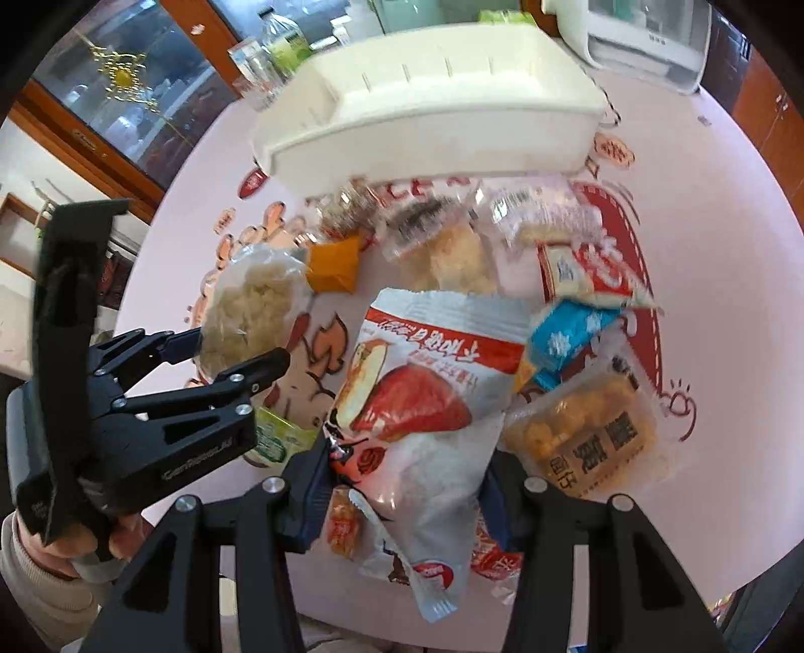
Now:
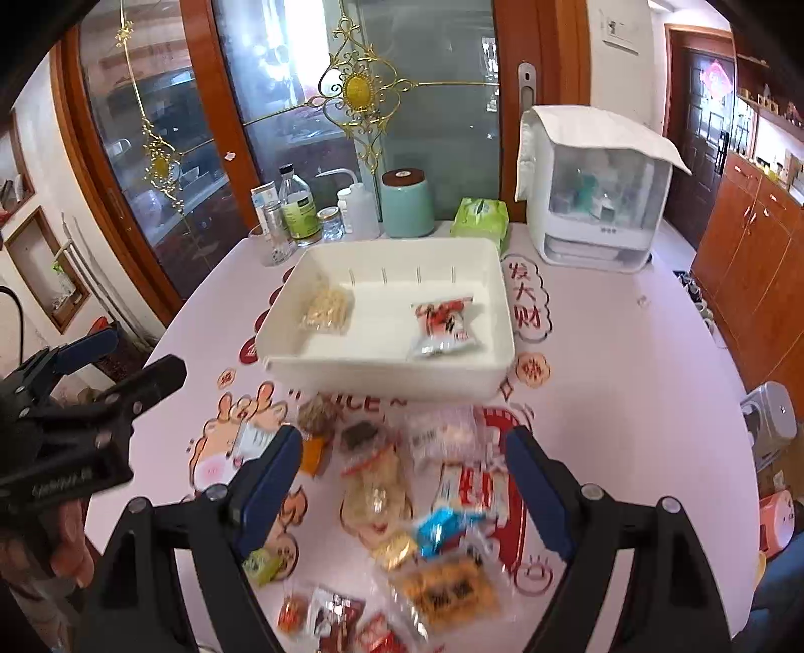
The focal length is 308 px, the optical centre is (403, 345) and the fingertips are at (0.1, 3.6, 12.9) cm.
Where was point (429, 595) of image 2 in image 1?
[573, 449]
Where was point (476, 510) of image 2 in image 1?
[613, 298]
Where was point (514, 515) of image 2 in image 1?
[643, 321]
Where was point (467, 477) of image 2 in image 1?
[583, 256]
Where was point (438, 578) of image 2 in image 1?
[580, 416]
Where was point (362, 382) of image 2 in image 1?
[406, 152]
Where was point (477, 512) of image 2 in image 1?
[614, 301]
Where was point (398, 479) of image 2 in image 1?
[483, 269]
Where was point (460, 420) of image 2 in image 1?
[555, 183]
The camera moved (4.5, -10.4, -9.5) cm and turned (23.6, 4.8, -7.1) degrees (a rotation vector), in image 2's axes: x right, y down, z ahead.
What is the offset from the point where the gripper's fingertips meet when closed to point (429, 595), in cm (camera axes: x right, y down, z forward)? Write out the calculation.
Match in image 1: (573, 449)
Lens distortion: too large to triangulate
Depth by eye ≈ 20.1 cm
Right of the camera ≈ 2.3 cm
Down from the camera ≈ 21.7 cm
From the fingertips = (right, down, depth) - fingertips = (2.3, 21.7, 20.1) - (0.1, 3.6, 12.9) = (2.2, 18.1, 7.2) cm
Would the fingertips close on that exact spot? no
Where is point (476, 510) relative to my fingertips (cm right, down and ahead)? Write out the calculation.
Match in image 1: (613, 298)
Lens distortion: too large to triangulate
Depth by eye ≈ 25.5 cm
Right of the camera ≈ 6.9 cm
Down from the camera ≈ 15.6 cm
From the fingertips = (right, down, depth) - fingertips = (6.9, 15.6, 25.5) - (0.1, 3.6, 12.9) = (6.8, 12.0, 12.6) cm
Would the fingertips close on that exact spot? no
